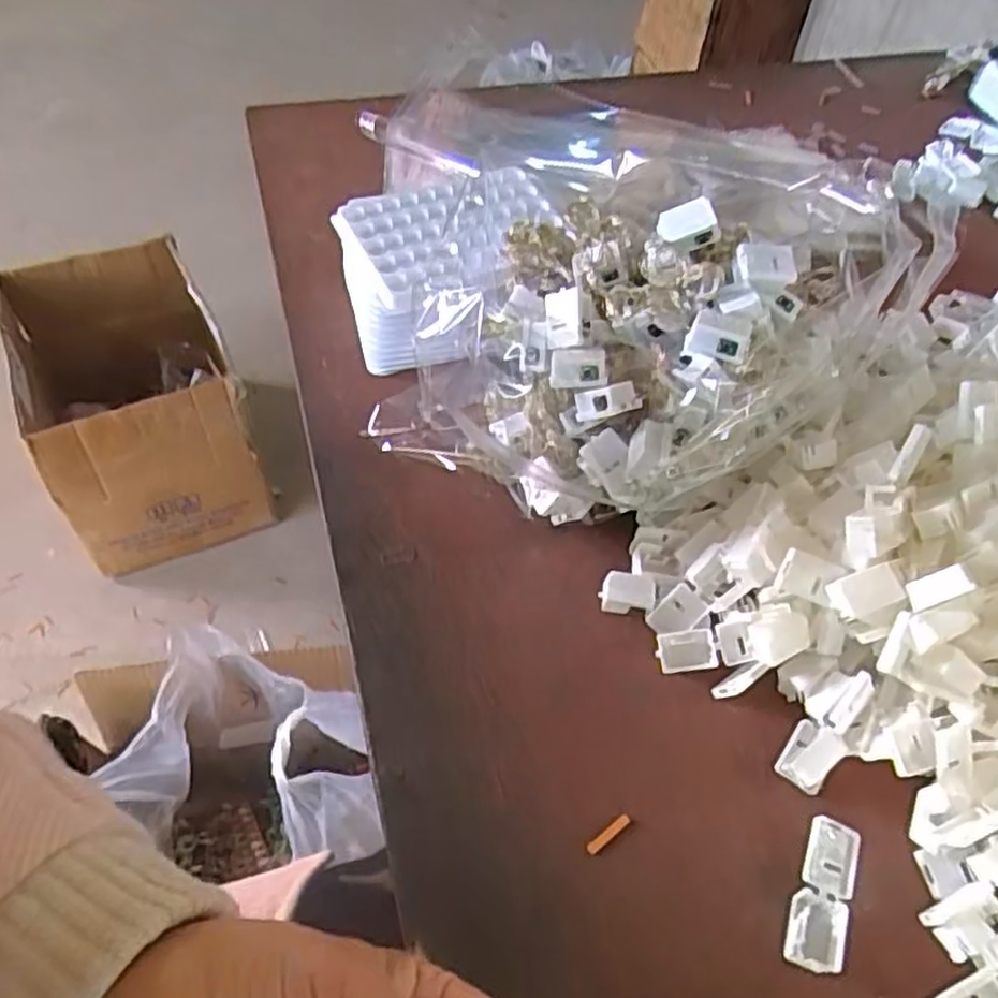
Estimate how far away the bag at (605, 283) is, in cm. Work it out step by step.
Edge pixels: (345, 252), (955, 252)
True size ≈ 33.7 cm
Apparent size = 955 − 345 = 610 px
Focal length ≈ 780 px
Distance from the camera = focal length × true size / apparent size = 780 × 33.7 / 610 = 43.1 cm
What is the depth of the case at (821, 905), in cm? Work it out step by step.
Edge pixels: (833, 820), (811, 973)
True size ≈ 6.2 cm
Apparent size = √((833 − 811)² + (973 − 820)²) = 155 px
Distance from the camera = focal length × true size / apparent size = 780 × 6.2 / 155 = 31.2 cm
